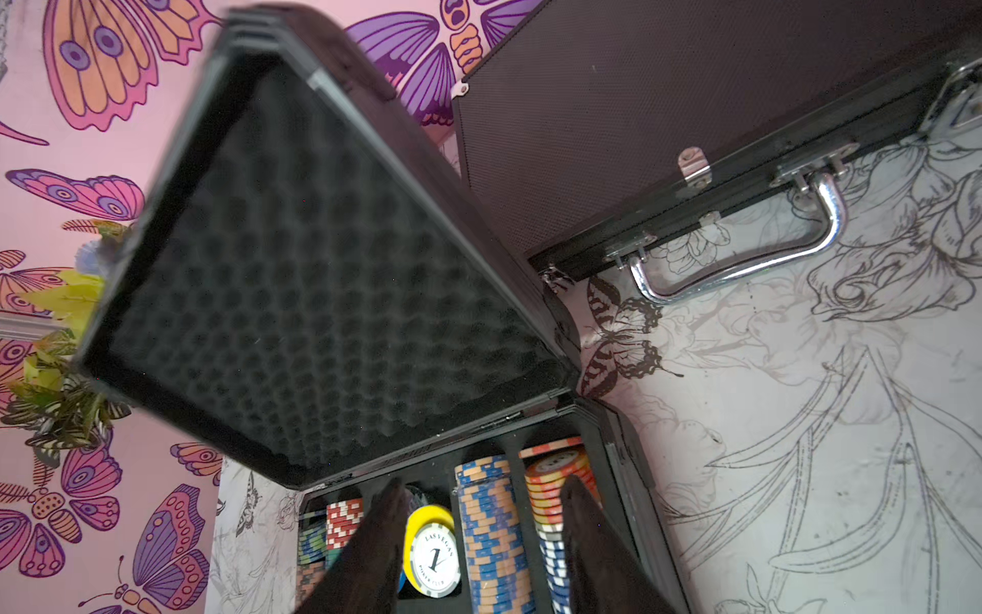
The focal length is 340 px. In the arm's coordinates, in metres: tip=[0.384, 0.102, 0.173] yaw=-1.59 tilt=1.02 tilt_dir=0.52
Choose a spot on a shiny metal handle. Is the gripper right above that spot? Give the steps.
Shiny metal handle: pixel (823, 184)
Spot straight below the gripper: (625, 473)
Error right in the image ≈ 0.108 m
Error up in the image ≈ 0.127 m
Image right, in the arm's axes = (cos(yaw), sin(yaw)) = (cos(-1.59), sin(-1.59)) = (-0.019, -1.000)
Image up, in the arm's axes = (-sin(yaw), cos(yaw)) = (1.000, -0.019)
Move = error right × image right + error up × image up = 0.108 × (-0.019, -1.000) + 0.127 × (1.000, -0.019) = (0.125, -0.110) m
New position = tip + move = (0.384, 0.102) + (0.125, -0.110) = (0.509, -0.008) m
Length of the move = √(0.125² + (-0.110)²) = 0.167 m
Lined up (within 0.02 m)? 0.167 ≥ 0.02, so no
